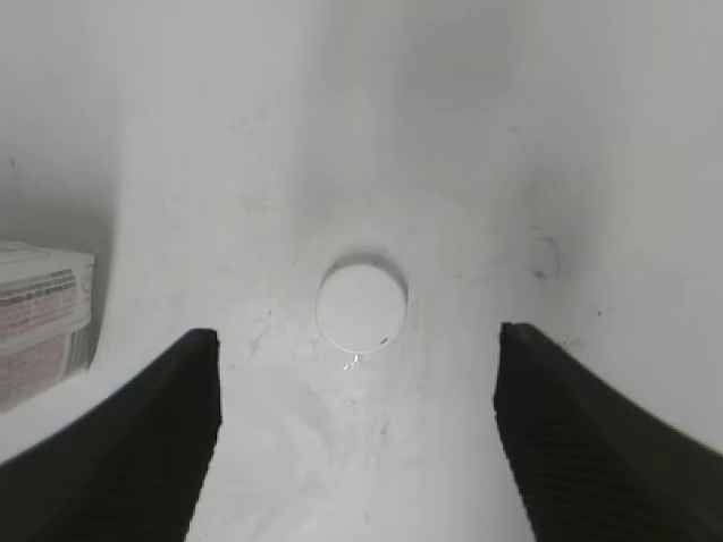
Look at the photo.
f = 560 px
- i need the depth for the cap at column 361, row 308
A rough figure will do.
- About 0.23 meters from the camera.
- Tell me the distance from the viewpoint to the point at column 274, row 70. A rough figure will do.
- It's roughly 0.23 meters from the lens.
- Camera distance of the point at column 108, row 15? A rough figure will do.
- I'd say 0.23 meters.
